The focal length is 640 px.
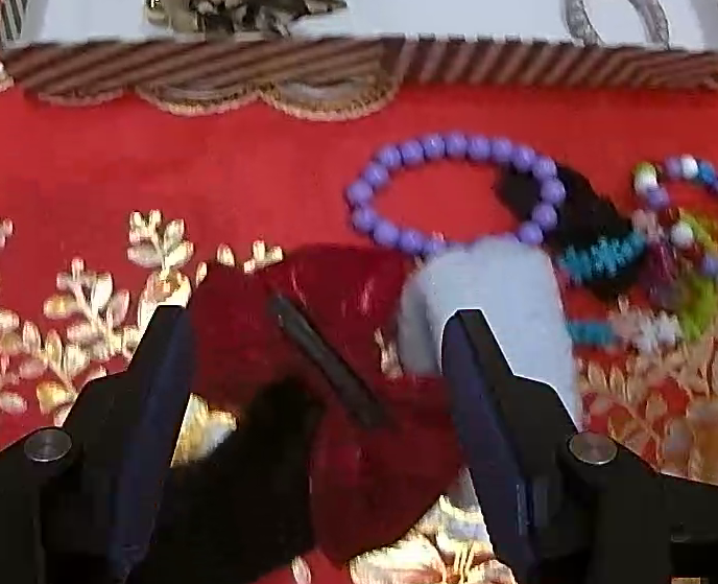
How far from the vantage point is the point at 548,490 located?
81mm

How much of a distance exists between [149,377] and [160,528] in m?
0.088

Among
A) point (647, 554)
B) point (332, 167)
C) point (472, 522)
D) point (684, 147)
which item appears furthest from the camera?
point (684, 147)

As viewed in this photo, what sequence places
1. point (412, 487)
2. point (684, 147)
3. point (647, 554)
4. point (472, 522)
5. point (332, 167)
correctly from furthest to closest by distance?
point (684, 147) > point (332, 167) > point (472, 522) > point (412, 487) > point (647, 554)

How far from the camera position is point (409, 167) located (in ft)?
0.791

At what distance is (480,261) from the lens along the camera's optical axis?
19.6 cm

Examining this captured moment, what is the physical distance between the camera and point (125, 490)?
0.263 feet

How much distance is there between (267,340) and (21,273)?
99mm

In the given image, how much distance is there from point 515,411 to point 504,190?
0.157 meters

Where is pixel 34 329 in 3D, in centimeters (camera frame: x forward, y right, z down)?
(21.0, -11.5, 1.7)

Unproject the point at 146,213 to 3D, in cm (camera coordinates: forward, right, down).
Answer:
(22.5, -7.7, -2.7)

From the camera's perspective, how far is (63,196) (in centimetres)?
22.2

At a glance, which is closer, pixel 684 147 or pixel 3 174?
pixel 3 174

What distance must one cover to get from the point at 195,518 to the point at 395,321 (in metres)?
0.085

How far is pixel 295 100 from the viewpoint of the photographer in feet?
0.793

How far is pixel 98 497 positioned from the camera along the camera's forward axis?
76mm

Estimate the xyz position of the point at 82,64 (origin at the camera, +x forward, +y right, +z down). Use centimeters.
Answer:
(20.9, -10.1, -8.1)

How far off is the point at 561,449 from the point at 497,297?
111mm

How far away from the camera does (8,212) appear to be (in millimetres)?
218

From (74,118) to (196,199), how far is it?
62 mm

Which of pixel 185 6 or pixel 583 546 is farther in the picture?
pixel 185 6

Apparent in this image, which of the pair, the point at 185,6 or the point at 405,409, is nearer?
the point at 405,409

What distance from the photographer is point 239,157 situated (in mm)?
234
